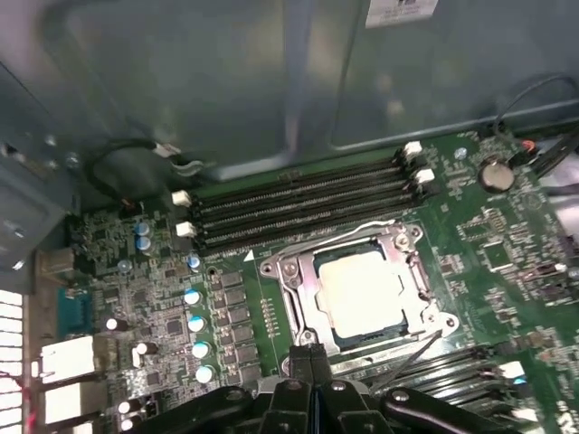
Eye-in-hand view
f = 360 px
camera range to the spot at (469, 193):
9.2 in
straight-line distance the spot at (149, 405) to the spot at (569, 191):
11.9 in
lens-to-spot at (39, 174) distance:
6.1 in
farther target (the spot at (147, 231), the spot at (149, 405)):
the spot at (147, 231)
sensor-to-spot at (492, 120) distance:
9.7 in
distance from camera to the spot at (289, 400):
3.9 in
the spot at (569, 191) depth estimate:
9.9 in
